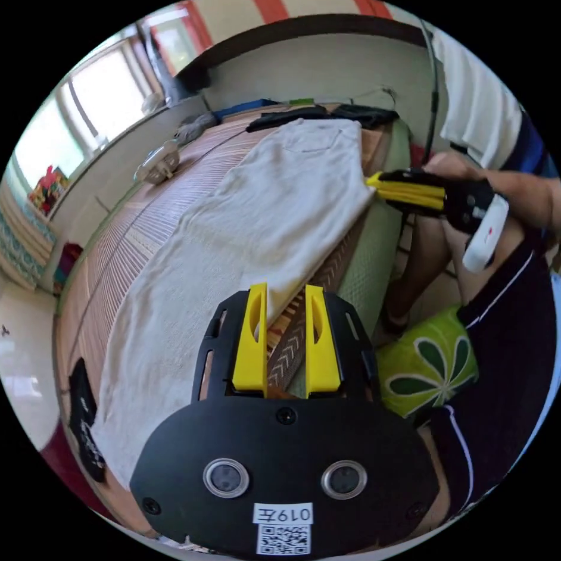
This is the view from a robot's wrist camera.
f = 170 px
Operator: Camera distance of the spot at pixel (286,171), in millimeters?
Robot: 371 mm
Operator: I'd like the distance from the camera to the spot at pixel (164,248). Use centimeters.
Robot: 32.1 cm
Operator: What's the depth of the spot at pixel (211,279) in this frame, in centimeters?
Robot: 27.1 cm
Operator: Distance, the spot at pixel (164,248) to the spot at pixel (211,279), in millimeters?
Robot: 169 mm
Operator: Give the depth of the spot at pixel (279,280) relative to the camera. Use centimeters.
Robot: 23.6 cm
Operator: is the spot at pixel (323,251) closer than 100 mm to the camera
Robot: no
